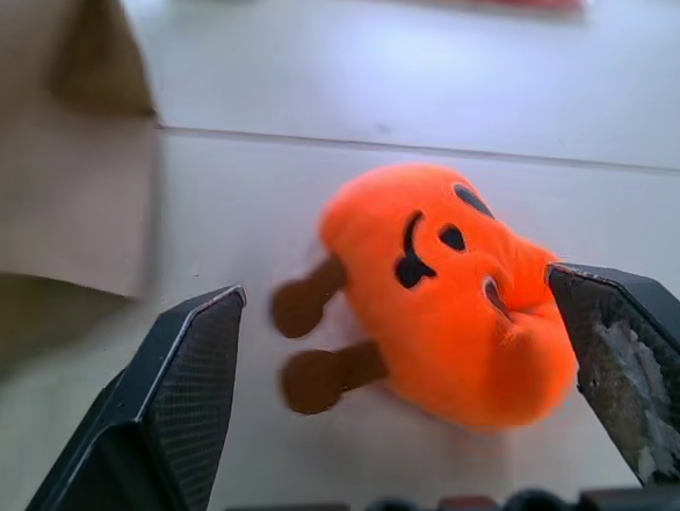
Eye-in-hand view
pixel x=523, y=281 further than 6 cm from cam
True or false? True
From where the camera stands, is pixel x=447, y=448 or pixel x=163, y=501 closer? Pixel x=163, y=501
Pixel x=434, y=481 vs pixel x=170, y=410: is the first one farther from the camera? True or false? True
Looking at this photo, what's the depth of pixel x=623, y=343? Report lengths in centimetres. Approximately 7.4 cm
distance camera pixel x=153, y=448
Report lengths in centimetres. Approximately 6.2 cm
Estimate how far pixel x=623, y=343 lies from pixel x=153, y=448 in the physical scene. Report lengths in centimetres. Approximately 7.4 cm
